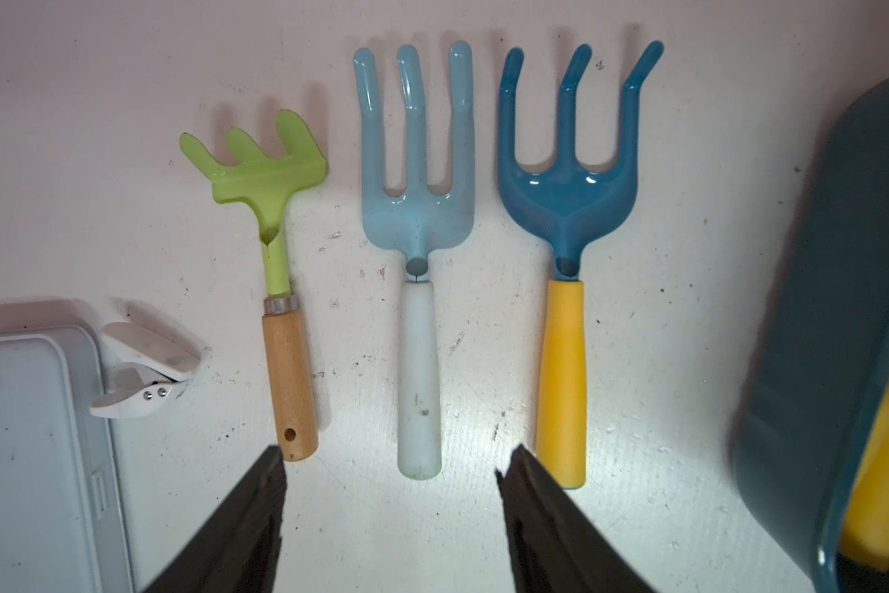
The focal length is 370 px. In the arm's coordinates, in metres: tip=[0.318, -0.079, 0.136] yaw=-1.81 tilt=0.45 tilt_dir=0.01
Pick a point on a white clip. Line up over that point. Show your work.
White clip: pixel (164, 366)
Going straight down, the gripper lands at: (415, 350)
Error right in the picture ≈ -0.148 m
Error up in the picture ≈ -0.013 m
Picture right, in the arm's axes = (cos(yaw), sin(yaw)) = (cos(-1.81), sin(-1.81)) = (-0.237, -0.972)
Picture up, in the arm's axes = (-sin(yaw), cos(yaw)) = (0.972, -0.237)
Move = error right · picture right + error up · picture up = -0.148 · (-0.237, -0.972) + (-0.013) · (0.972, -0.237) = (0.022, 0.147) m
New position = tip + move = (0.318, -0.079) + (0.022, 0.147) = (0.340, 0.068) m
Distance to move = √(0.022² + 0.147²) = 0.149 m
Lined up already (within 0.02 m)? 0.149 ≥ 0.02, so no
